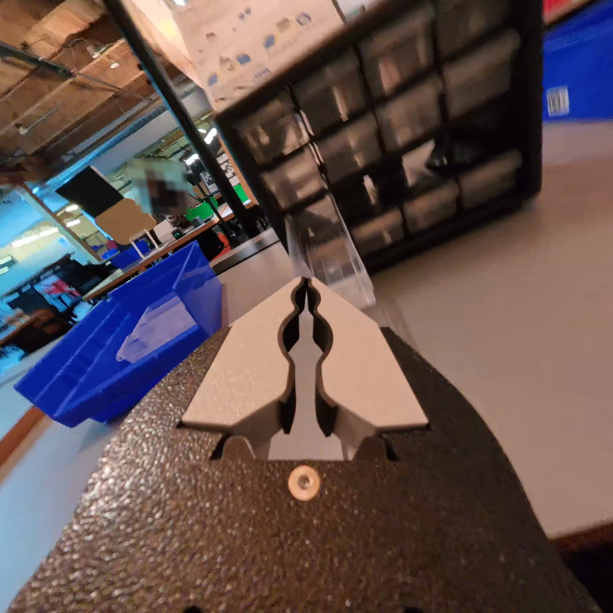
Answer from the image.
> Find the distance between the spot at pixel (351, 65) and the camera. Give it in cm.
21.1 centimeters
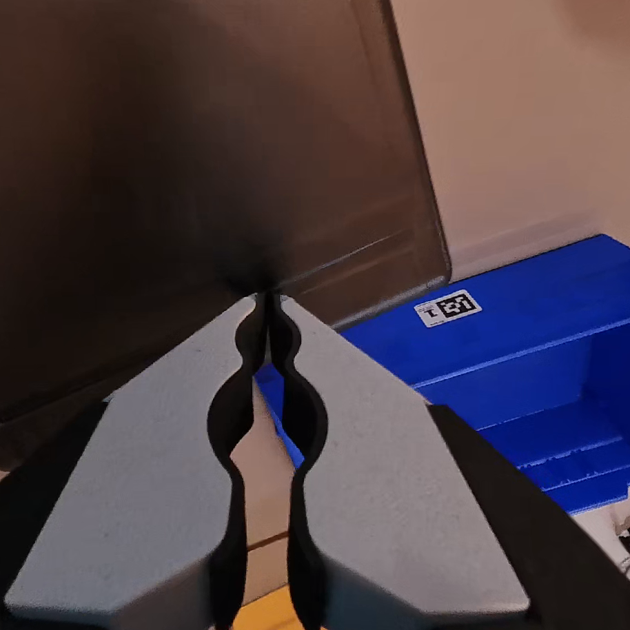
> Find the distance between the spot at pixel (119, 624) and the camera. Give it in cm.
5.9 centimeters
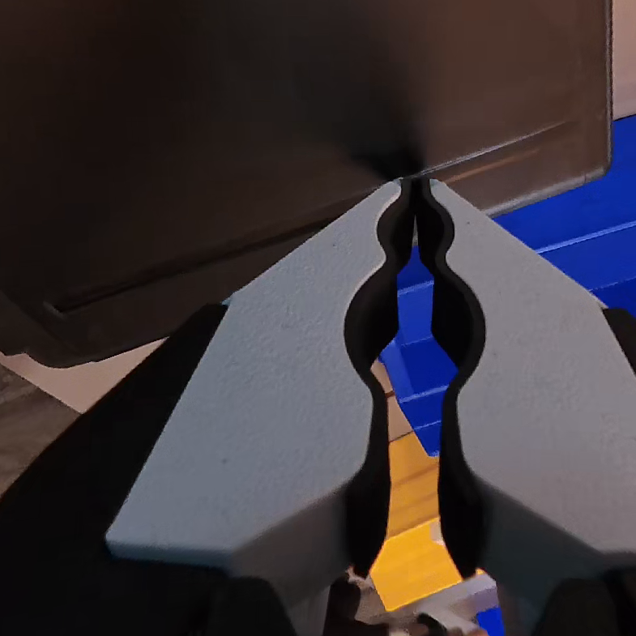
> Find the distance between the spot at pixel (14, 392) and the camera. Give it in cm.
179.1 centimeters
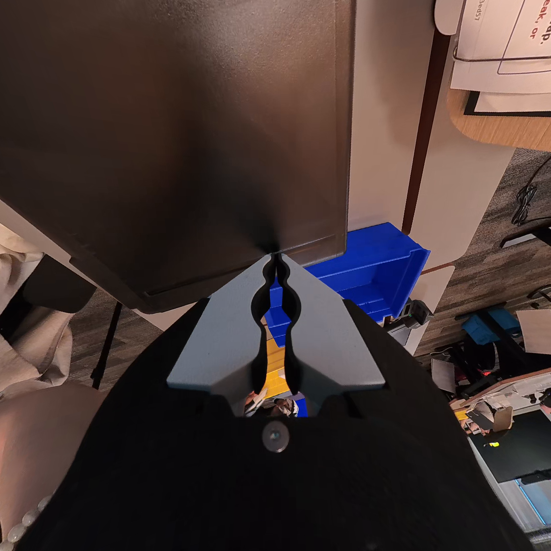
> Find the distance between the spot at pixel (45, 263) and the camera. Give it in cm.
40.4 centimeters
